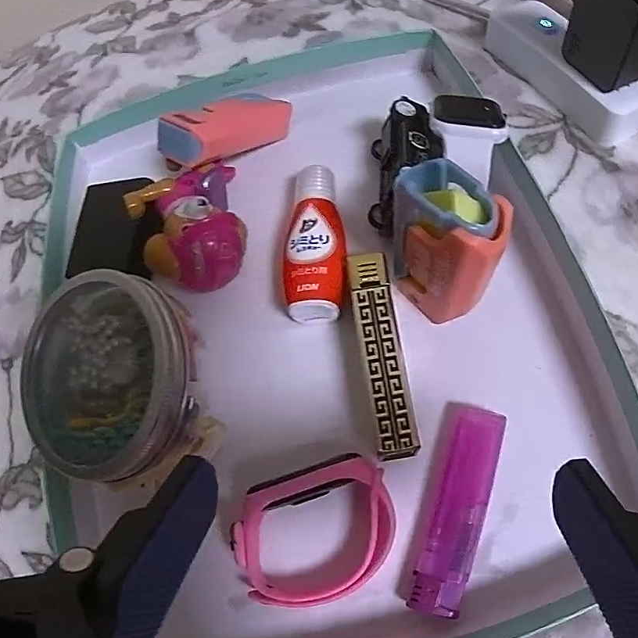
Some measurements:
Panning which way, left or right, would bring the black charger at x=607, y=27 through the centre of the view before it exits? right
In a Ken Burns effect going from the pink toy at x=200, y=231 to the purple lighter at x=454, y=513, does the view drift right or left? right
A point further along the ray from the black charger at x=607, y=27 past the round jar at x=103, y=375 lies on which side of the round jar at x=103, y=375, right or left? left
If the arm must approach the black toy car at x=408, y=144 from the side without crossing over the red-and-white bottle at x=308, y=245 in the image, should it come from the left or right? right
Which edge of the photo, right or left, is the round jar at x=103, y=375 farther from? right
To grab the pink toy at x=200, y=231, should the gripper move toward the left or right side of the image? left
